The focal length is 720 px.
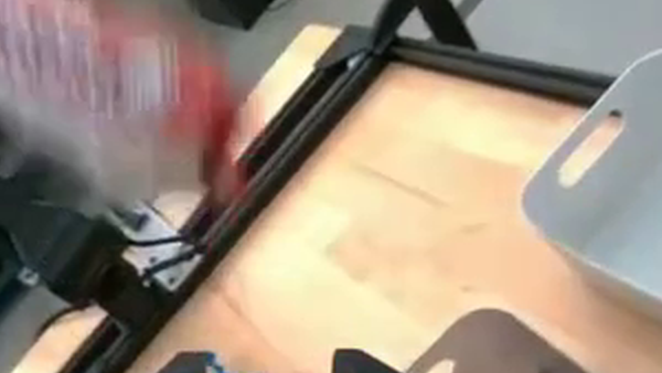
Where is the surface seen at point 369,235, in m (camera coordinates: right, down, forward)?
(0.031, 0.043, 0.632)

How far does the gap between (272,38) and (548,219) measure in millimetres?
2392

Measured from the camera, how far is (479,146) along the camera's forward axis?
629mm

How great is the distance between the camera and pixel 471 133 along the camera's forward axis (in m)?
0.642

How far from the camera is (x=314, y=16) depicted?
8.808ft

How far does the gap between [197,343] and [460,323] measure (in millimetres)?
320

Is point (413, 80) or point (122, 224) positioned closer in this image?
point (413, 80)

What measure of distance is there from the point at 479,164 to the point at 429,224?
0.063 metres

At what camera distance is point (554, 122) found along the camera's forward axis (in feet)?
1.972

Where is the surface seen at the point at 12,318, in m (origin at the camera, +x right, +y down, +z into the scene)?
(-1.208, 0.499, 2.522)

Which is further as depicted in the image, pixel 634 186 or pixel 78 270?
pixel 78 270

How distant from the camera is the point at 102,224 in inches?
25.75

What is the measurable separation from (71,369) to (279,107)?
367 millimetres

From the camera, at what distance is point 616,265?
49.4cm

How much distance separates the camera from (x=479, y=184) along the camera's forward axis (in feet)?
1.977

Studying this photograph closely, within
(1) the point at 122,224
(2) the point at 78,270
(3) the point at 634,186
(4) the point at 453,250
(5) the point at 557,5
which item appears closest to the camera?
(3) the point at 634,186

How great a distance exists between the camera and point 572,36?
1887 millimetres

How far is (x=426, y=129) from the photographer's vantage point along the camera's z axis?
2.223 ft

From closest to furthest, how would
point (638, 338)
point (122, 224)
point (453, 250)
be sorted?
point (638, 338)
point (453, 250)
point (122, 224)

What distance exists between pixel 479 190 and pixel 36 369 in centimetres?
53.1

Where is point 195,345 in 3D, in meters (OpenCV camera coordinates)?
(-0.130, 0.153, 0.668)

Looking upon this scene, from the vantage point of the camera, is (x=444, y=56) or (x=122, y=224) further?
(x=122, y=224)

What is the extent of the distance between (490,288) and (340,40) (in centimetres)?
37.2
